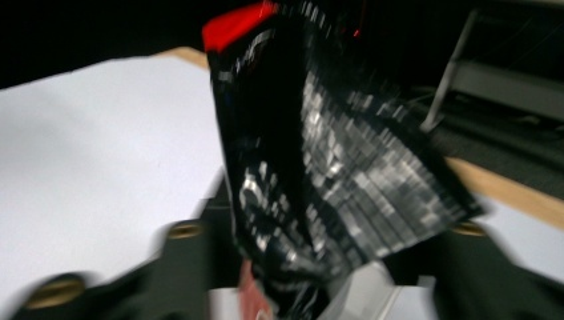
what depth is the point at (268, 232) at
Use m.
0.064 meters
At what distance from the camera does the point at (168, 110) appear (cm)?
45.0 centimeters
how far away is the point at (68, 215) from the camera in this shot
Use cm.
28.9 centimeters
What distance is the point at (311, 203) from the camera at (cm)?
6.5 centimeters
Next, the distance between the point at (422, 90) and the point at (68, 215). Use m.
2.092 meters
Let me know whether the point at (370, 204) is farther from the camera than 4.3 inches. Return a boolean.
false
